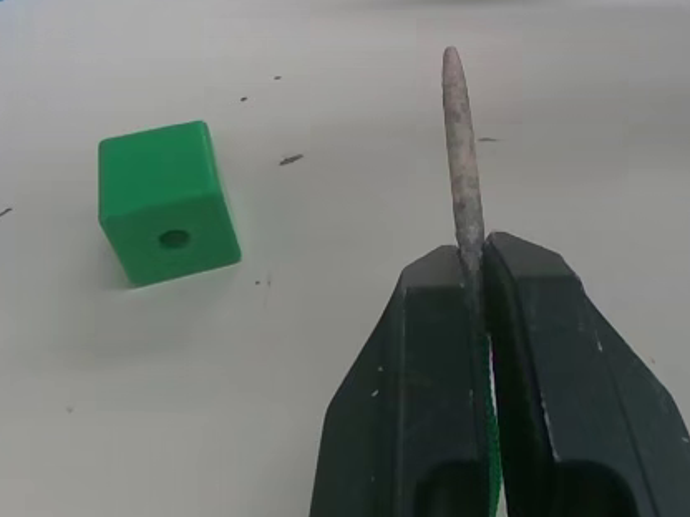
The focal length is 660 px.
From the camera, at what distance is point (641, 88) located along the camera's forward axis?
0.21 meters

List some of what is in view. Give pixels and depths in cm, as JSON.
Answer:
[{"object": "green cube", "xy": [166, 201], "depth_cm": 16.0}]

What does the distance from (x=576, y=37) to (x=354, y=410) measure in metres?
0.21

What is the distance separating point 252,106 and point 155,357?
0.311 ft

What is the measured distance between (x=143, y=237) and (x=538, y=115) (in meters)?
0.13

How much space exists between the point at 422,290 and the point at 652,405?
0.093 ft

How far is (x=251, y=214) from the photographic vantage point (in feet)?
0.63

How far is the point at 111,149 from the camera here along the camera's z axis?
0.560 ft

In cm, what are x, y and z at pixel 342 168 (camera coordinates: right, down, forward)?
(0.0, -2.8, 20.1)

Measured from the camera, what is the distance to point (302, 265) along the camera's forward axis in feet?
0.59

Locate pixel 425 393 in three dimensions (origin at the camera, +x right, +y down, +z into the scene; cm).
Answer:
(0.8, 1.3, 6.6)

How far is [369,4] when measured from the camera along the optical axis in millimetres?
257

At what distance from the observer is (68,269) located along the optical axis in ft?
0.60

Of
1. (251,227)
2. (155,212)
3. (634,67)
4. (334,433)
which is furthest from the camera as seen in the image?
(634,67)

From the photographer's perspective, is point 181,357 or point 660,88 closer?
point 181,357

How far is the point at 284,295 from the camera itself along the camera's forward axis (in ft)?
0.57

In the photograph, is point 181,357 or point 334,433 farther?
point 181,357

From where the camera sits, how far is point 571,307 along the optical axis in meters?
0.07
